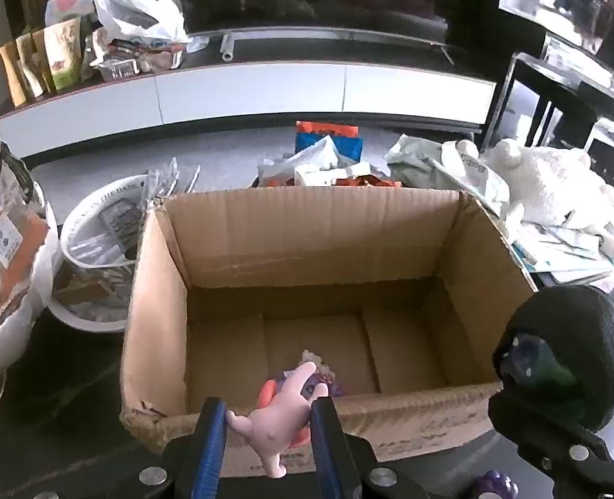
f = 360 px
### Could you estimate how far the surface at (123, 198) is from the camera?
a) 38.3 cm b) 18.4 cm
a

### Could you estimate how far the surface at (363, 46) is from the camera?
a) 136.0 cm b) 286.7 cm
a

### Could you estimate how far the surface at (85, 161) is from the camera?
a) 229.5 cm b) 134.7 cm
b

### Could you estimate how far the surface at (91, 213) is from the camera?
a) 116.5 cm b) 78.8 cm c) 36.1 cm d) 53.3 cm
c

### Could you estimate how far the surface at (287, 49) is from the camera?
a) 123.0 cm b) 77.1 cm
a

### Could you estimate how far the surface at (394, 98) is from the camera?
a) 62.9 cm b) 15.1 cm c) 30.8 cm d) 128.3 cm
d

